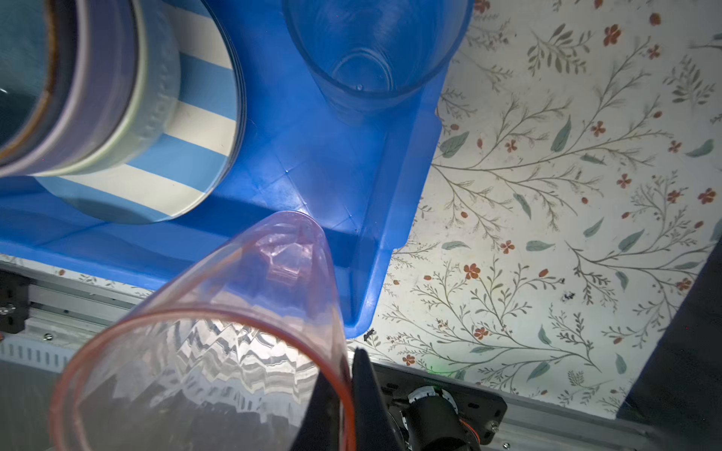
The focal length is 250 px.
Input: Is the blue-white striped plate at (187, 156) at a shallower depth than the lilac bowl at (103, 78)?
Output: Nope
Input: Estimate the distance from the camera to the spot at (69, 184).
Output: 22.5 cm
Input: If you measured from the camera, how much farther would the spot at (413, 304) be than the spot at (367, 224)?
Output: 4.7 cm
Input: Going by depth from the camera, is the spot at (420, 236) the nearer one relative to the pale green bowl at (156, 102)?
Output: Nope
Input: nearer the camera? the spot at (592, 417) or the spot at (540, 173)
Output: The spot at (540, 173)
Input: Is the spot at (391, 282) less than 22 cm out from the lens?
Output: Nope
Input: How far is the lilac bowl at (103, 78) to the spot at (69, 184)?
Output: 16.5 cm
